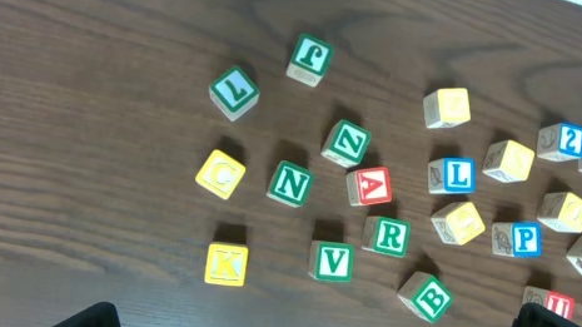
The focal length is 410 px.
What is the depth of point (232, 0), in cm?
36.5
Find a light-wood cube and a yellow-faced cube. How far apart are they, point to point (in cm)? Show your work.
Light-wood cube: at (565, 209), depth ≈ 38.3 cm
Yellow-faced cube: at (219, 176), depth ≈ 32.1 cm
Difference across the image ≈ 31.4 cm
Depth difference = 38.3 - 32.1 = 6.2 cm
Straight-line distance = √(difference across the image² + depth difference²) = √(31.4² + 6.2²) = 32.0 cm
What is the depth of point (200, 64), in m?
0.355
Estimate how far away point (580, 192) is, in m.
0.424
